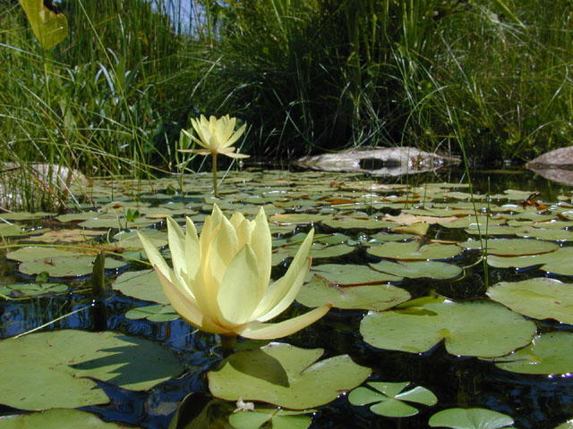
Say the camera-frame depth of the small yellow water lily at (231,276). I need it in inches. 17.7
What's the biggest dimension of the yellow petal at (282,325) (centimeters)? 6.7
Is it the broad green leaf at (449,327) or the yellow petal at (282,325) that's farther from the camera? broad green leaf
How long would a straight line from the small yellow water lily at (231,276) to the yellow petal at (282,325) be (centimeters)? 5.6
